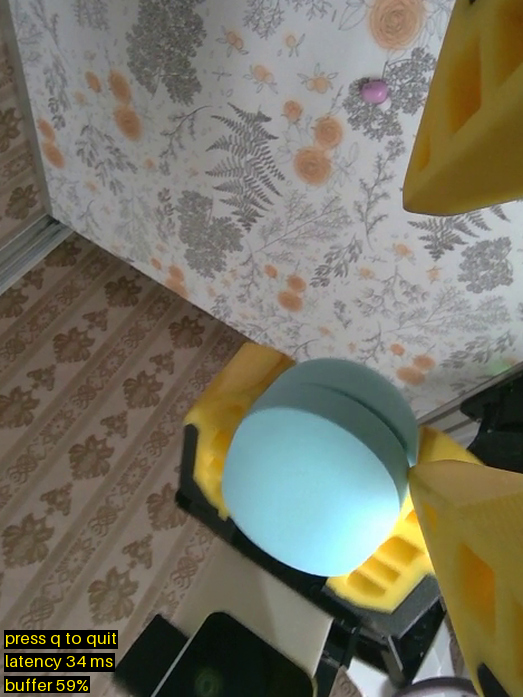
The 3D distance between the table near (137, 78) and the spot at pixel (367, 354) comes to forty-five centimetres.
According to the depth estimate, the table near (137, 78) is forty-six centimetres from the camera.
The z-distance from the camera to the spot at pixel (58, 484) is sixty-four centimetres.
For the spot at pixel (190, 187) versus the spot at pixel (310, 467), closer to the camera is the spot at pixel (310, 467).
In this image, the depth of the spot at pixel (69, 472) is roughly sixty-six centimetres.
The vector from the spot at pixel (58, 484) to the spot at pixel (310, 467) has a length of sixty-six centimetres.
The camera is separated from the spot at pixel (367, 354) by sixty-three centimetres.
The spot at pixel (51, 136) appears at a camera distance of sixty centimetres.
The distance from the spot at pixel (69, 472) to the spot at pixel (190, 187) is forty-five centimetres.
